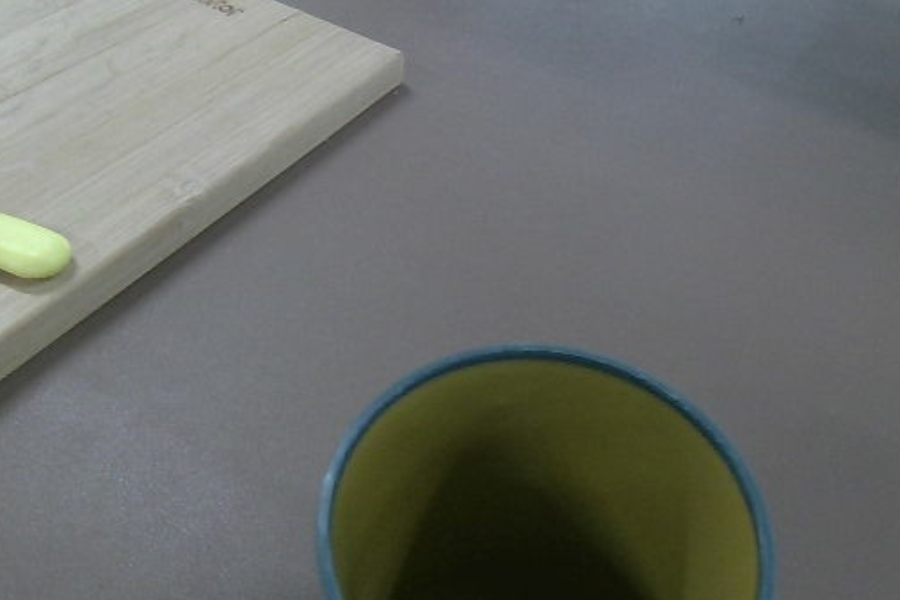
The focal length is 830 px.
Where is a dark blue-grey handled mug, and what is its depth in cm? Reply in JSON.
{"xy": [545, 535], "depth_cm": 21.5}
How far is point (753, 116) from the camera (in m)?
0.421
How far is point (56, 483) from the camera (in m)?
0.251
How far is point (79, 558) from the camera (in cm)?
23.6
